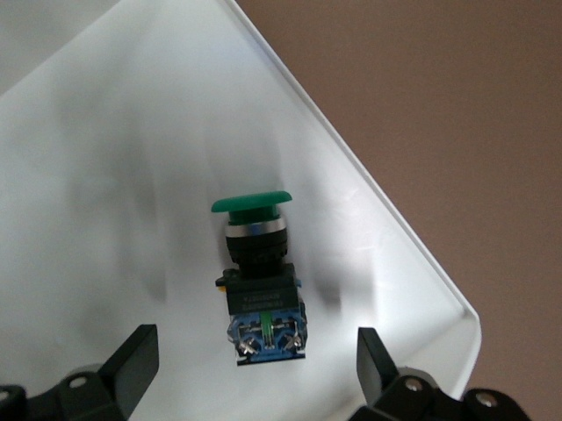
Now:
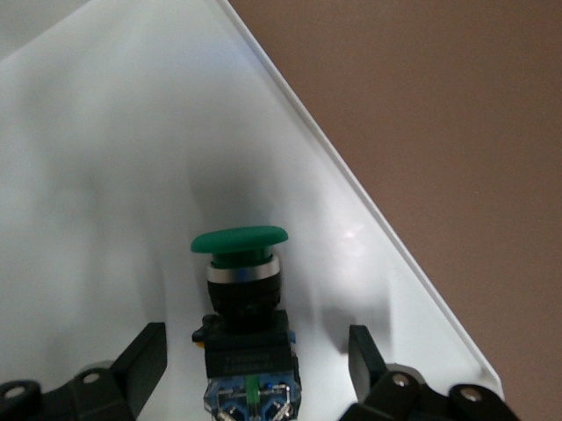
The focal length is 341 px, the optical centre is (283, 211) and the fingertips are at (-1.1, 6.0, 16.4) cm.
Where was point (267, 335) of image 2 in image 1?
[277, 279]
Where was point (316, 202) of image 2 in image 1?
[316, 171]
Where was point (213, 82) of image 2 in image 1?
[225, 75]
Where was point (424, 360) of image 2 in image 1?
[412, 303]
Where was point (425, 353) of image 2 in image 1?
[413, 296]
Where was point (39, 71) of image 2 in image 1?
[70, 73]
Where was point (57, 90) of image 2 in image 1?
[85, 90]
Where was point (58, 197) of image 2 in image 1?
[90, 182]
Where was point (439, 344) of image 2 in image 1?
[426, 289]
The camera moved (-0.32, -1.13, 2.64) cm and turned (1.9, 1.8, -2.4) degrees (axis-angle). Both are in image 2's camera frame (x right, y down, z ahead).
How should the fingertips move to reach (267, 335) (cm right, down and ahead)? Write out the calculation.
Same point in image 1: (277, 279)
Lens distortion: small
With the camera's turn undone = (277, 279) rotated by (-1.9, -1.8, 2.4) degrees = (263, 290)
Parallax in y = 290 - 335 = -45 px
Pixels from centre = 290 - 211 = 79 px
Depth = (focal length * move down - pixels from centre * move ahead) / parallax = (341 * (-1.13) - 79 * 2.64) / (-45) = (-385.33 - 208.56) / (-45) = -593.89 / (-45) = 13.2 cm
Right of the camera = (x - centre x) * depth / focal length = (267 - 283) * 13.2 / 341 = -0.6 cm
Down from the camera = (y - centre y) * depth / focal length = (335 - 211) * 13.2 / 341 = 4.8 cm
From the fingertips = (right, down, depth) - fingertips = (-0.6, 4.8, 13.2) - (-1.1, 6.0, 16.4) = (0.5, -1.2, -3.2) cm
Between the fingers? maybe
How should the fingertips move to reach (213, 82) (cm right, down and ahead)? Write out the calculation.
Same point in image 1: (225, 75)
Lens distortion: small
With the camera's turn undone = (225, 75) rotated by (-1.9, -1.8, 2.4) degrees = (220, 85)
Parallax in x = 220 - 213 = 7 px, too small to triangulate
Estimated depth ~ 15.9 cm
Right of the camera = (x - centre x) * depth / focal length = (213 - 283) * 15.9 / 341 = -3.3 cm
Down from the camera = (y - centre y) * depth / focal length = (82 - 211) * 15.9 / 341 = -6.0 cm
From the fingertips = (right, down, depth) - fingertips = (-3.3, -6.0, 15.9) - (-1.1, 6.0, 16.4) = (-2.2, -12.0, -0.5) cm
Between the fingers? no
